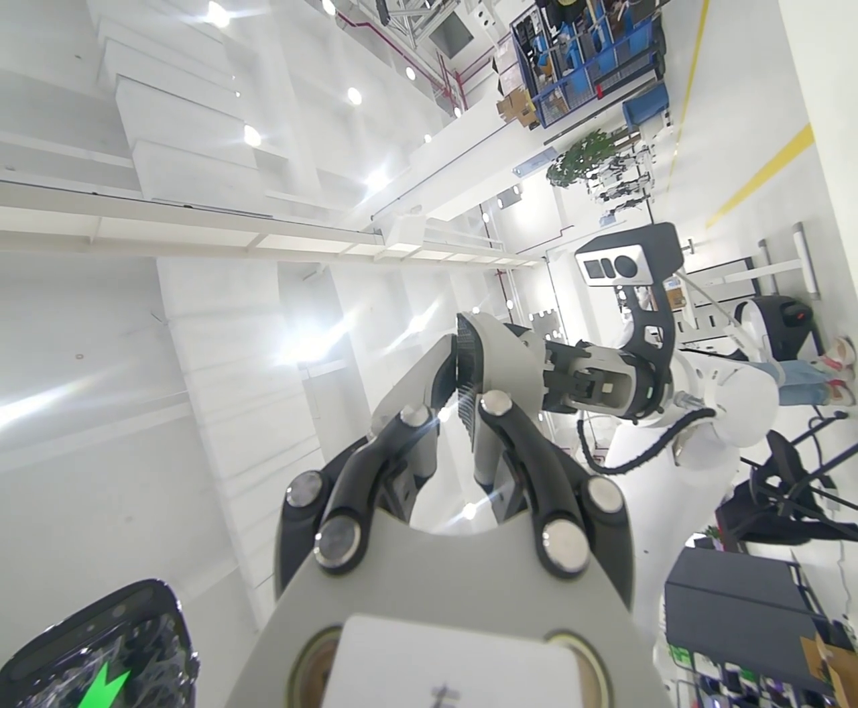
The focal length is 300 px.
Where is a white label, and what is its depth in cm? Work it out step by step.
Position in the image: (385, 662)
Endpoints: (334, 661), (576, 661)
Size in the image = 576 - 334 = 242 px
Real size ~ 3.7 cm
Distance = focal length * real size / size in the image = 300 * 3.7 / 242 = 4.6 cm
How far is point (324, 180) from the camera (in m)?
4.792
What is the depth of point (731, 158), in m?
2.711
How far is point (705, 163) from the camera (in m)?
3.412
